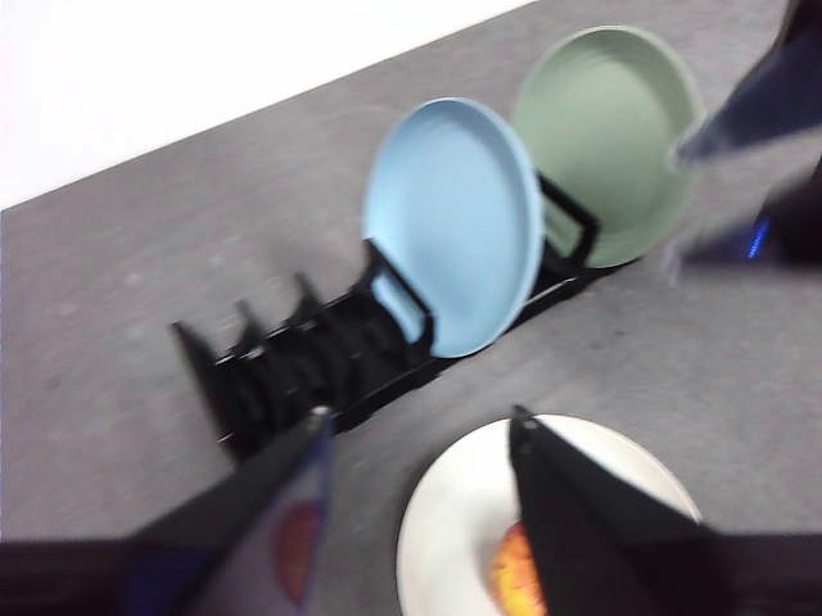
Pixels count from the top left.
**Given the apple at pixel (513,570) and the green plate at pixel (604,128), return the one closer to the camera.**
The apple.

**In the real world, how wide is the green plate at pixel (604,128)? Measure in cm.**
15 cm.

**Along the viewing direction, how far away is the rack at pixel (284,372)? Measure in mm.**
487 mm.

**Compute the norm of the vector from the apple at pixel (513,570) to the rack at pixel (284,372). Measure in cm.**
24 cm.

